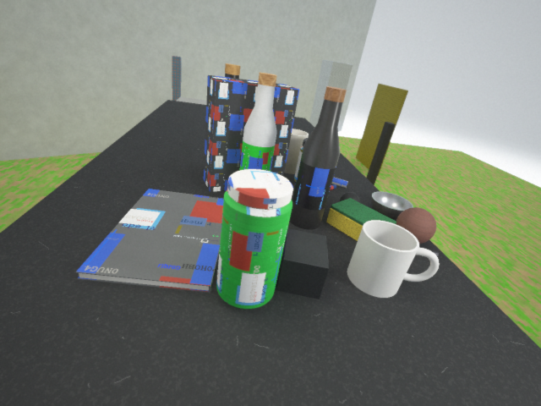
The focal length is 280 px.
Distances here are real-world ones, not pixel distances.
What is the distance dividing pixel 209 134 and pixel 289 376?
0.424 m

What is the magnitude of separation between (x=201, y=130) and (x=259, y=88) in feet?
1.735

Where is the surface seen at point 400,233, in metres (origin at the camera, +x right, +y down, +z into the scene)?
(0.182, 0.043, 0.393)

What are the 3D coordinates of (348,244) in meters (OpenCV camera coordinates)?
(0.132, 0.069, 0.474)

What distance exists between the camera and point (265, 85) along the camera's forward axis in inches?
18.19

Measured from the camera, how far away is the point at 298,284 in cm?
34.6

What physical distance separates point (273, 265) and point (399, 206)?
41.4 cm

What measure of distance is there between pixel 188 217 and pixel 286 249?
186 mm

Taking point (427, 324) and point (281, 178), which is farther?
point (427, 324)

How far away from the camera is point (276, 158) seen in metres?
0.591

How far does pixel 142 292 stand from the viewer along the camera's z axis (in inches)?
12.68

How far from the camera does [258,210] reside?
10.28 inches

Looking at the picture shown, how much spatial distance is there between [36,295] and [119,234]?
0.370 feet

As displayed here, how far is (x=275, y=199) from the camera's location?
258mm

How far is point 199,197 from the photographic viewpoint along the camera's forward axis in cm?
51.6

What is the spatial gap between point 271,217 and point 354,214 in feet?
0.884

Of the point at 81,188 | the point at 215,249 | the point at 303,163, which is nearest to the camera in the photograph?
the point at 215,249

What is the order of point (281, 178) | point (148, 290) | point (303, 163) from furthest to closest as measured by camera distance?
1. point (303, 163)
2. point (148, 290)
3. point (281, 178)

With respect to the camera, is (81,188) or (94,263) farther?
(81,188)

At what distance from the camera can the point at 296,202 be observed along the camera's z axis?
1.592 feet

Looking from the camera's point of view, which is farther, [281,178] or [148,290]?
[148,290]

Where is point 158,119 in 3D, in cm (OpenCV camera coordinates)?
(-39.5, -29.4, 98.9)

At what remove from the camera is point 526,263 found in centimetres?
218.4
